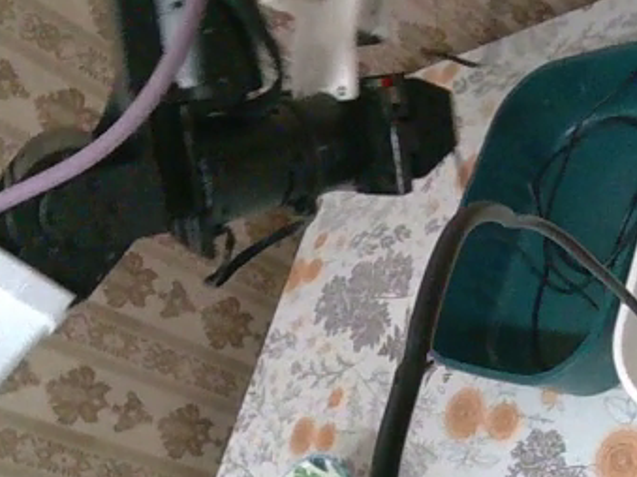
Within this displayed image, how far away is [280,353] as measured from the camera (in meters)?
0.820

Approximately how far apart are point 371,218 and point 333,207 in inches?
3.53

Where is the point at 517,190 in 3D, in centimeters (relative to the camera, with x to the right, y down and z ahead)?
(15.9, -3.8, 57.8)

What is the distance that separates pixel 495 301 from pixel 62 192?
348 mm

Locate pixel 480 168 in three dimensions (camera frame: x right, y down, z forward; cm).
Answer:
(12.5, -5.4, 56.4)

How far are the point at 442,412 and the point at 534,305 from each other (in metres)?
0.114

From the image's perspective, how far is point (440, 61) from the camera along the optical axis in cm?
84.7

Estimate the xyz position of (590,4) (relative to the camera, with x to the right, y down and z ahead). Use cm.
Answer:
(24.2, -20.7, 64.6)

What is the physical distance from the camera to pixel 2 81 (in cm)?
81.7

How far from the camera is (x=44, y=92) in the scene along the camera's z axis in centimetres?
83.8

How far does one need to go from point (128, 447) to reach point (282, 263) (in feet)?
0.981

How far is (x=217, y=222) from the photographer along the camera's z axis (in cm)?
37.1

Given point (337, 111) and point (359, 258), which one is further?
point (359, 258)

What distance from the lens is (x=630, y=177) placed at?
1.701 ft

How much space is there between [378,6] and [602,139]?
0.236 metres

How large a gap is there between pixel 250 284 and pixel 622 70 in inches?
22.17

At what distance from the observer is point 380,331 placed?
0.689 metres

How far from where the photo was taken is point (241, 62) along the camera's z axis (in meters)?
0.355

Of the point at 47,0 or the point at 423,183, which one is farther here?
the point at 47,0

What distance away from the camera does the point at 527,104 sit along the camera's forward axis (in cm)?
57.1

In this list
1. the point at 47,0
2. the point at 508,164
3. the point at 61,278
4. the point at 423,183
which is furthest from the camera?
the point at 47,0

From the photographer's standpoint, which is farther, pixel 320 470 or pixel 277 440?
pixel 277 440

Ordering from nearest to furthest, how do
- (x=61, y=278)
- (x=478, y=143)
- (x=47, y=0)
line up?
(x=61, y=278) → (x=478, y=143) → (x=47, y=0)
